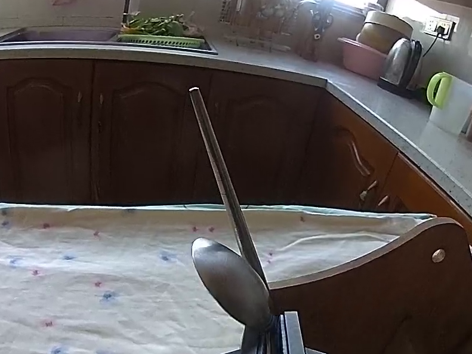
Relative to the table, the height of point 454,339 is 12.1 centimeters.
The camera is 24.2 centimeters above the table.
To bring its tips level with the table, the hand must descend 14.0 centimeters.
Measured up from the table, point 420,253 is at 16.7 centimeters.
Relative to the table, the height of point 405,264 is 16.2 centimeters.
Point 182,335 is 0.0 centimeters above the table.
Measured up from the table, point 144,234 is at 0.0 centimeters.
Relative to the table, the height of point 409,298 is 14.6 centimeters.
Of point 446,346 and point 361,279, point 446,346 is lower.
